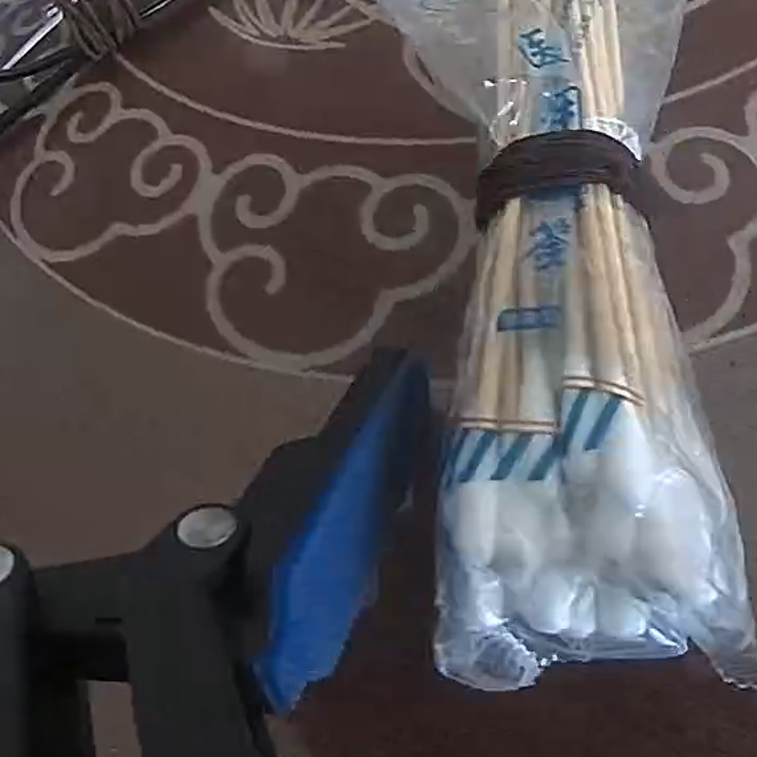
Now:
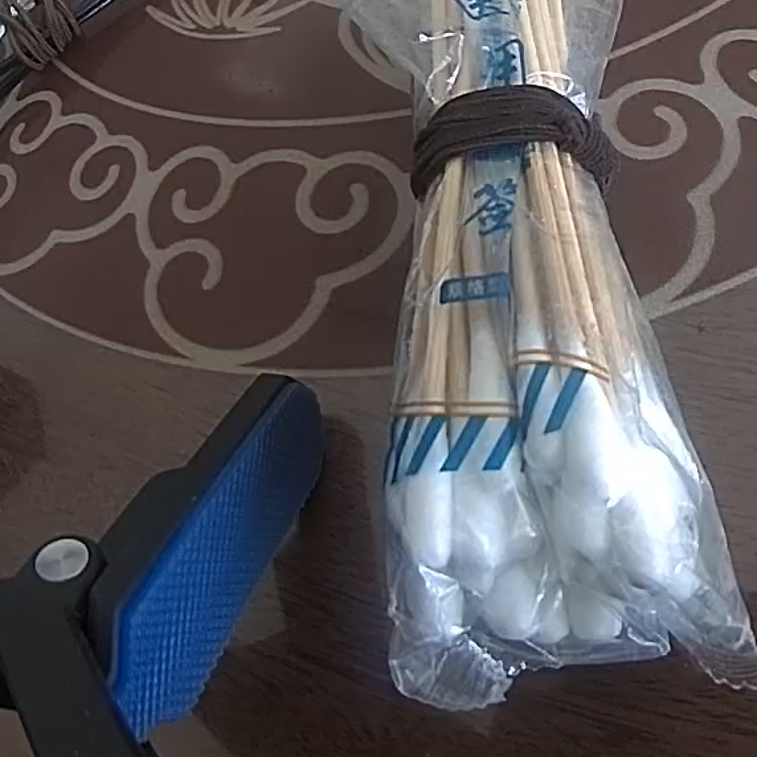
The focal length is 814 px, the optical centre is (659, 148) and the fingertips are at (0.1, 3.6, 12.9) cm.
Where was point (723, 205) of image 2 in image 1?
out of view
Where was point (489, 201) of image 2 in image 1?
[544, 239]
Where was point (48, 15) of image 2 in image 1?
[111, 8]
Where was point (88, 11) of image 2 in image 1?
[150, 7]
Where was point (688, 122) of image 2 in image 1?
[732, 170]
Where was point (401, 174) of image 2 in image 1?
[463, 200]
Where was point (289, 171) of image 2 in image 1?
[353, 186]
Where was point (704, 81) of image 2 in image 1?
[748, 133]
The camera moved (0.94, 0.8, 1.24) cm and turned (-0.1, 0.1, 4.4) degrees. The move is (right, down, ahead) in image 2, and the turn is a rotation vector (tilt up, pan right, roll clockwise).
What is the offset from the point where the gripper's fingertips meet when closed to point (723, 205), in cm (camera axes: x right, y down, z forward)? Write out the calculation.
Match in image 1: out of view, so can't triangulate
Depth ≈ 14.2 cm
Right of the camera = (x - centre x) × depth / focal length = (723 - 659) × 14.2 / 814 = 1.1 cm
Down from the camera = (y - centre y) × depth / focal length = (205 - 148) × 14.2 / 814 = 1.0 cm
Offset = (right, down, depth) - fingertips = (1.1, 1.0, 14.2) - (0.1, 3.6, 12.9) = (1.0, -2.6, 1.3) cm
Between the fingers? no
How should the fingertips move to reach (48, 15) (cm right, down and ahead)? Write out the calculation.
Match in image 1: (111, 8)
Lens distortion: too large to triangulate
Depth ≈ 15.4 cm
Right of the camera ≈ -14.8 cm
Down from the camera ≈ -3.2 cm
Offset = (right, down, depth) - fingertips = (-14.8, -3.2, 15.4) - (0.1, 3.6, 12.9) = (-14.9, -6.8, 2.5) cm
Between the fingers? no
